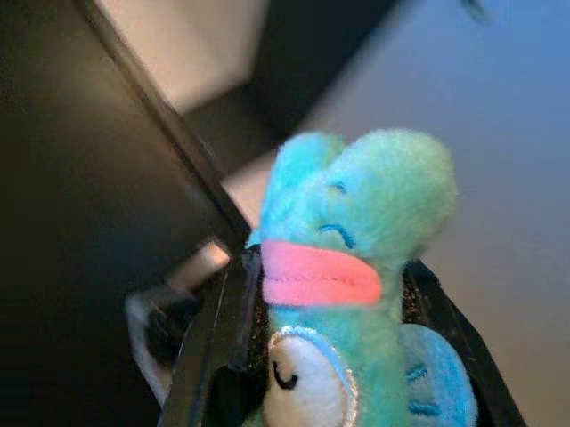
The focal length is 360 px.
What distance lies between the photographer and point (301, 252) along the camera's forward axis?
73 millimetres

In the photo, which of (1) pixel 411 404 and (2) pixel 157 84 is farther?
(2) pixel 157 84

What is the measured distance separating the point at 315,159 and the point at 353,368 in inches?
1.81

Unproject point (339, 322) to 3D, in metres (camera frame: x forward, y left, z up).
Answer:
(0.066, -0.010, -0.021)

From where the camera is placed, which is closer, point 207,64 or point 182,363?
point 182,363

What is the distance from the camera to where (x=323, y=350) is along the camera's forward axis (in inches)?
2.54

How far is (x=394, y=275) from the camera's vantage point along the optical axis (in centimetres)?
7.3

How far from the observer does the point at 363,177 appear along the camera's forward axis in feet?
0.234

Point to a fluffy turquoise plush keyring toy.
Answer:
(355, 293)

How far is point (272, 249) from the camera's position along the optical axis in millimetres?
78

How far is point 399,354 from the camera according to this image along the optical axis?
0.067 m

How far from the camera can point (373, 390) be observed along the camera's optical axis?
0.203 feet

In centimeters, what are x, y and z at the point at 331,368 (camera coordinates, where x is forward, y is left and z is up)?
(6.3, -0.8, -2.8)

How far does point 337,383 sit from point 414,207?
0.035m

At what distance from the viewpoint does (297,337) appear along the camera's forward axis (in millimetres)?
68

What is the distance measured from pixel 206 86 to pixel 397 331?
81.5 cm

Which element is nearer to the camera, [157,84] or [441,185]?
[441,185]
